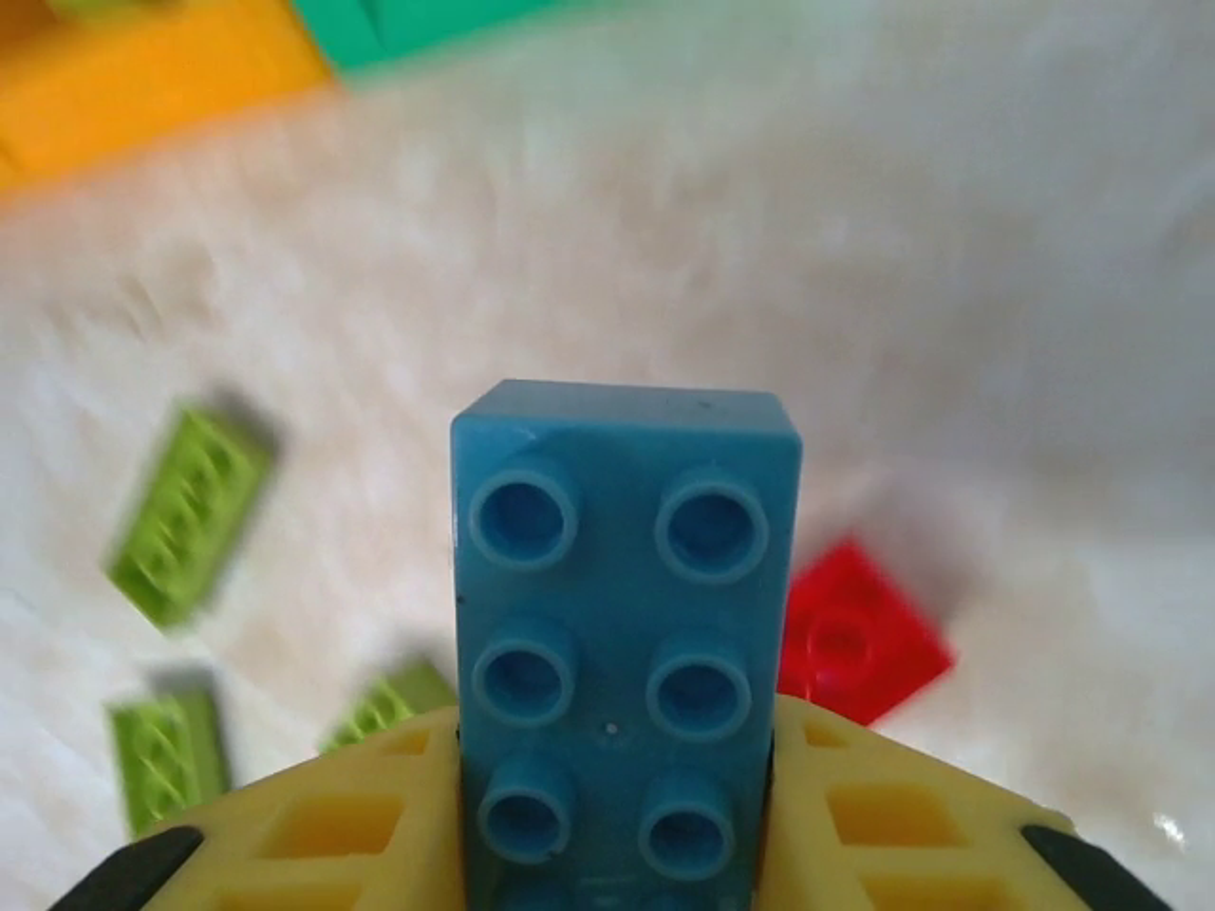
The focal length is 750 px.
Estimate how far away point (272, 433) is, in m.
0.223
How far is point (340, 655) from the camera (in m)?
0.218
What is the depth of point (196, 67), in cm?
17.7
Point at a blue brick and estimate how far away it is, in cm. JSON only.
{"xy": [627, 513], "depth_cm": 6.8}
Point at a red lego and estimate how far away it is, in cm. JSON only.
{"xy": [859, 650], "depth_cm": 14.9}
